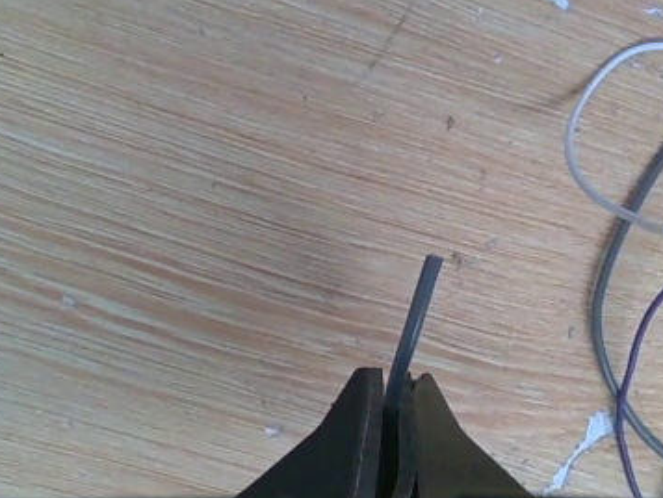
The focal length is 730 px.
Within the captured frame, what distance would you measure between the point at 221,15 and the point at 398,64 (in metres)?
0.043

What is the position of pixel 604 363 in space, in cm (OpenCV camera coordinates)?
(7.2, 3.0, 18.5)

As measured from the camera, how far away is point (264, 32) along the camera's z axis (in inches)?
6.92

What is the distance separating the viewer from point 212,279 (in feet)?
0.571

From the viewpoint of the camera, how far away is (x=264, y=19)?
17.6 cm

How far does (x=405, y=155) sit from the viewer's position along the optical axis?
0.180 meters

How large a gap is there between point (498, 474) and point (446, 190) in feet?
0.340

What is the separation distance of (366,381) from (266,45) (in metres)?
0.087

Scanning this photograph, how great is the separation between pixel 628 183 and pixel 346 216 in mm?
76

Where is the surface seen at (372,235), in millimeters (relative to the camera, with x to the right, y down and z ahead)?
(10, -3, 179)

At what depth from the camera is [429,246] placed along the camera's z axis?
0.181m

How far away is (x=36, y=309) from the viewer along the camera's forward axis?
16.9 centimetres

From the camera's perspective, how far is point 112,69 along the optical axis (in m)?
0.171

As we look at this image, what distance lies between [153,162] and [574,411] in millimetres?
123

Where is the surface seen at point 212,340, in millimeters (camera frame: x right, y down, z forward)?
(-28, 22, 174)

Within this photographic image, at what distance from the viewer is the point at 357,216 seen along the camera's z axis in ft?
0.585

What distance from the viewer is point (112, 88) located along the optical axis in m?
0.171
